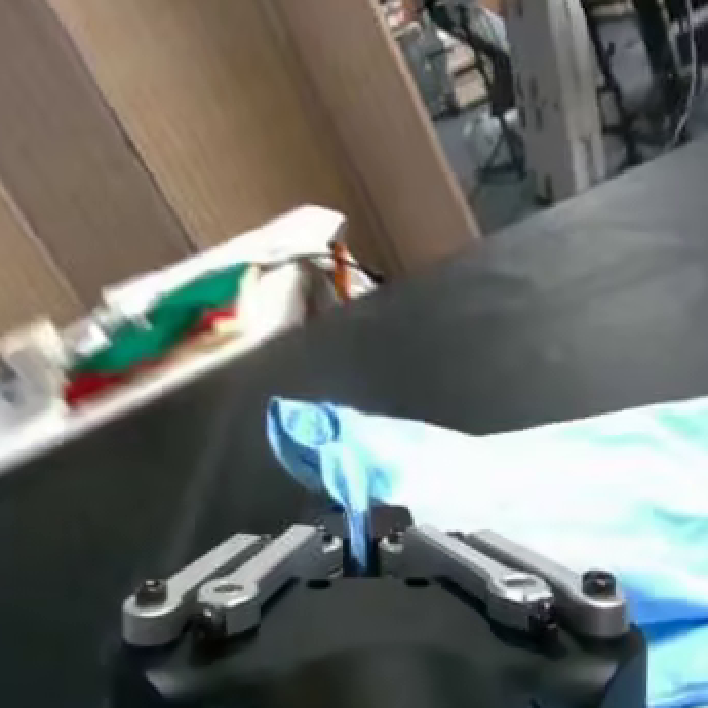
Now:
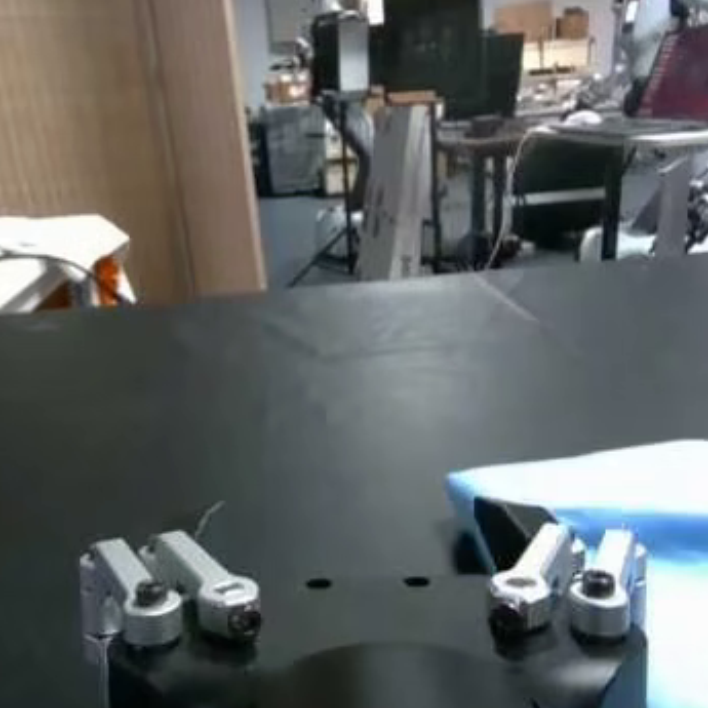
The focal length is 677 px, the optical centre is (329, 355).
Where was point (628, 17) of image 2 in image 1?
out of view
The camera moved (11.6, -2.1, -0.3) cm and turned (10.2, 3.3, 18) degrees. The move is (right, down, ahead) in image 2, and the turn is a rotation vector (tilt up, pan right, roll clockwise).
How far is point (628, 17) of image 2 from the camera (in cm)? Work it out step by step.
In image 1: out of view, so can't triangulate
Estimated depth ≈ 284.2 cm
